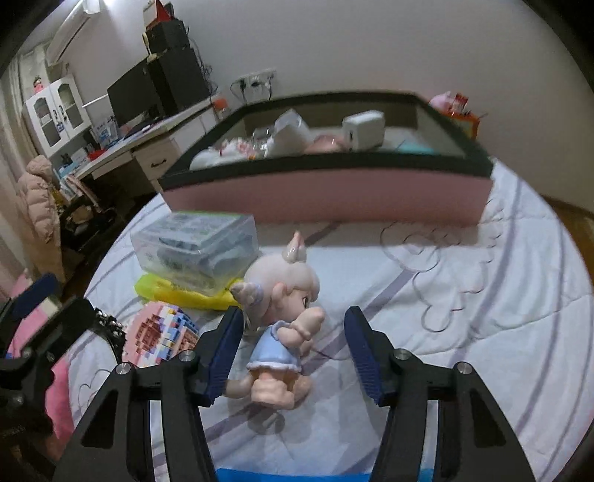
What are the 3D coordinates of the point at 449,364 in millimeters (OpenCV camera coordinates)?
(83, 58, 89)

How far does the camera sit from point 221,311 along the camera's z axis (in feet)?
0.46

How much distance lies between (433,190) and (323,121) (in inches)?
9.51

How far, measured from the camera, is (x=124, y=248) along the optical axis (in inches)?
8.49

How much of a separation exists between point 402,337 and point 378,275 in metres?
0.04

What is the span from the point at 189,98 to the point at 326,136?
3.872 feet

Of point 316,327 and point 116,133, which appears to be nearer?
point 316,327

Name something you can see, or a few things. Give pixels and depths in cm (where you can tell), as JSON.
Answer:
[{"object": "small doll", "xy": [282, 326], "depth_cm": 9.5}, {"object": "blue bar", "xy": [297, 480]}]

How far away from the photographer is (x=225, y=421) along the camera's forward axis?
93mm

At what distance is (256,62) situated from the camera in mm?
922

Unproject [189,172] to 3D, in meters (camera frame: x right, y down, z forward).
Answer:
(-0.084, -0.066, 0.166)

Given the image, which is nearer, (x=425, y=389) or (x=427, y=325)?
(x=425, y=389)

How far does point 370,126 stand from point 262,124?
0.621 ft

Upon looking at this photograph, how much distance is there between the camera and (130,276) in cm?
18.1

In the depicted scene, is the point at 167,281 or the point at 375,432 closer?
the point at 375,432

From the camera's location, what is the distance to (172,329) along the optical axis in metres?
0.11

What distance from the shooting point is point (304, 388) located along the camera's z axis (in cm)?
9.4

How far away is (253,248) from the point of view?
158mm
